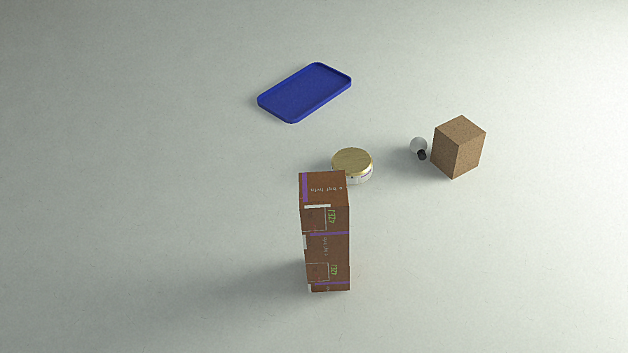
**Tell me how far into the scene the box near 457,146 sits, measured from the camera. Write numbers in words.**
ninety-five centimetres

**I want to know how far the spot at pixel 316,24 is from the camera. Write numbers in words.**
one hundred forty-nine centimetres

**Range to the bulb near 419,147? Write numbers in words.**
one hundred five centimetres

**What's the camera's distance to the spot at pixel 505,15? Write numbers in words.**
one hundred forty-six centimetres

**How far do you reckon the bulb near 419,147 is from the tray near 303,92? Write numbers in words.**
thirty-five centimetres

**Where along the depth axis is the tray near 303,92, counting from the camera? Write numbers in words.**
one hundred twenty-four centimetres

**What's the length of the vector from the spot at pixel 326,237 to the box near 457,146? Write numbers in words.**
thirty-six centimetres

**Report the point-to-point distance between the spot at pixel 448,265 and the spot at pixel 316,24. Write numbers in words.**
eighty-nine centimetres

